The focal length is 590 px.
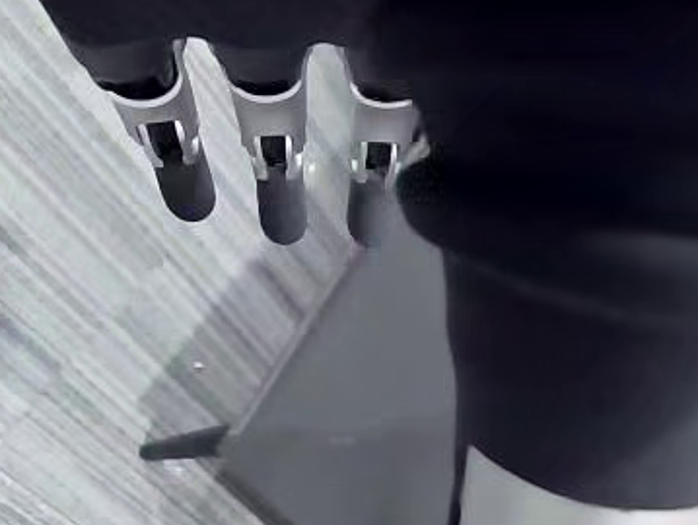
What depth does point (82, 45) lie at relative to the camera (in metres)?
0.103

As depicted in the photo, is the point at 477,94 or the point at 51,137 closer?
the point at 477,94

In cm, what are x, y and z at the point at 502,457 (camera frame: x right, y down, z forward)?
(1.7, 2.2, 6.4)

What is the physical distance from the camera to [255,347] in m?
0.824

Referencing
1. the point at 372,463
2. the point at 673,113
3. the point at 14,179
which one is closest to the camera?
the point at 673,113

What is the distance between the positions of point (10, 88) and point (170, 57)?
0.644m

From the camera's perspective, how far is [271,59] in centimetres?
12.5

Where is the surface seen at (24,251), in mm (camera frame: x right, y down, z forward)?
(-332, -8, 642)

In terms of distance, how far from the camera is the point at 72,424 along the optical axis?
63.7 centimetres

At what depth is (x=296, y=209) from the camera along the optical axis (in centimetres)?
18.9

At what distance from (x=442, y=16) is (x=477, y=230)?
0.020m

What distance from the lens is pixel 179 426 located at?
2.361 feet

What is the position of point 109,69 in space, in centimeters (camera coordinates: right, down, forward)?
(-4.4, -3.5, 11.7)

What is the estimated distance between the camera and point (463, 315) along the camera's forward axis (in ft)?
0.213

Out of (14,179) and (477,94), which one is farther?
(14,179)

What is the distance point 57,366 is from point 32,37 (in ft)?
1.172

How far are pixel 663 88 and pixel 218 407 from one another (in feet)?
2.526

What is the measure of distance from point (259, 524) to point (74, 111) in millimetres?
549

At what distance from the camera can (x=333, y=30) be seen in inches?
2.93

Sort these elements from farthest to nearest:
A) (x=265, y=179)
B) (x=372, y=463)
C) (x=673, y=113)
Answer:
1. (x=372, y=463)
2. (x=265, y=179)
3. (x=673, y=113)

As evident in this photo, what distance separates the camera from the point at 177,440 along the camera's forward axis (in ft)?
2.254

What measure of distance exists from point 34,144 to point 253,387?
1.252 feet
